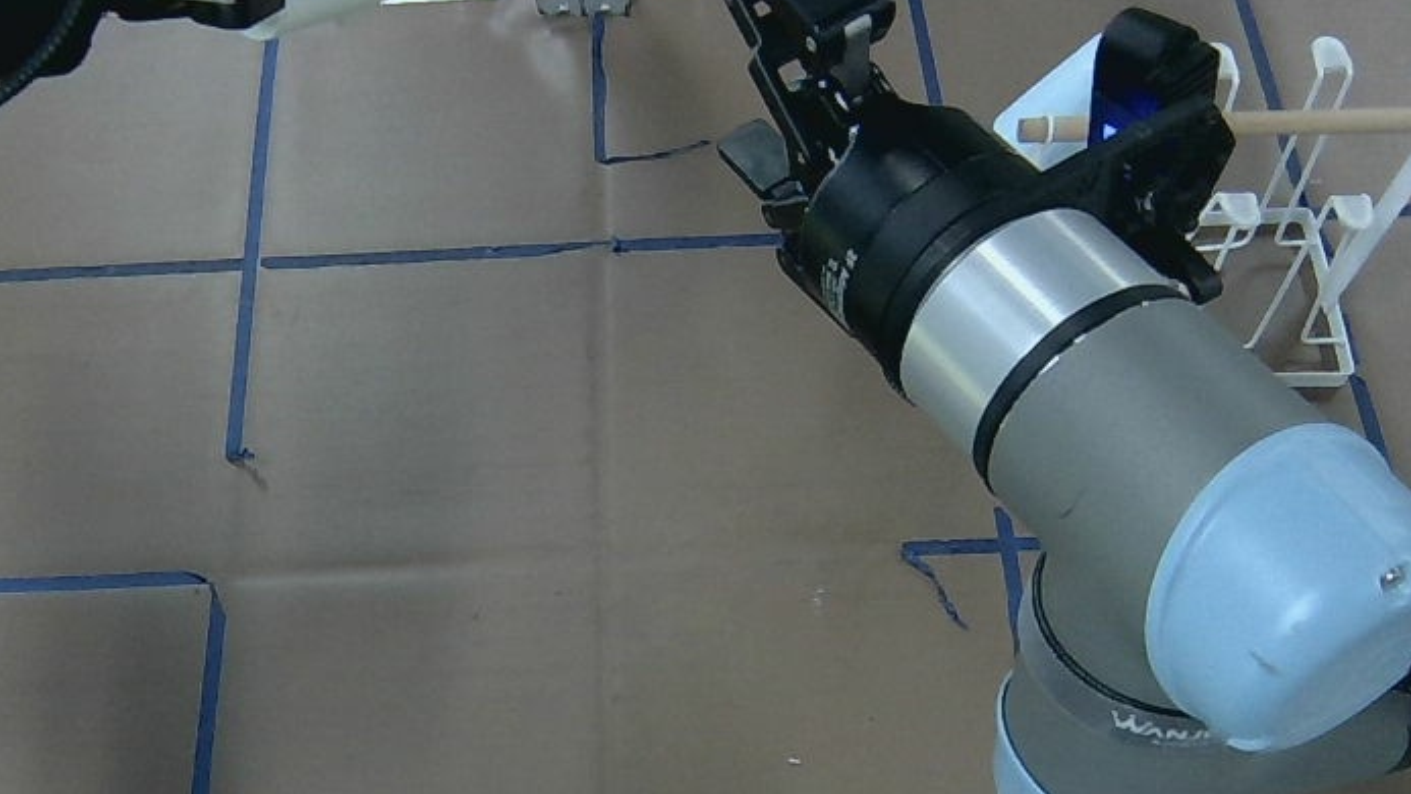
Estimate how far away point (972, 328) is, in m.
0.401
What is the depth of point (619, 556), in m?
0.885
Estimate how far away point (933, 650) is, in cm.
84.9
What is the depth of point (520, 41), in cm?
106.2
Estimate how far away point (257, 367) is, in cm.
95.7
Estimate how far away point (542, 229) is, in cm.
99.2
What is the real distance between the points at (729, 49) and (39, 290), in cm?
52.6
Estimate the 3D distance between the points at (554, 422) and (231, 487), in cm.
21.3
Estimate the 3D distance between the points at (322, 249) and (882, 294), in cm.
64.4
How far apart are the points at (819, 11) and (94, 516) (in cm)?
63.1
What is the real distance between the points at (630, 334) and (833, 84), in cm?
50.4
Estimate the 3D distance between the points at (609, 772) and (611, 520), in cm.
16.4
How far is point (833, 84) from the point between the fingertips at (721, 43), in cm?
10.5
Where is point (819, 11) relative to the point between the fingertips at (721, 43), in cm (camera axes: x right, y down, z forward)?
1.8, 3.2, -11.0
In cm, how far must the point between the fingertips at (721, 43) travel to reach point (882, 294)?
16.5
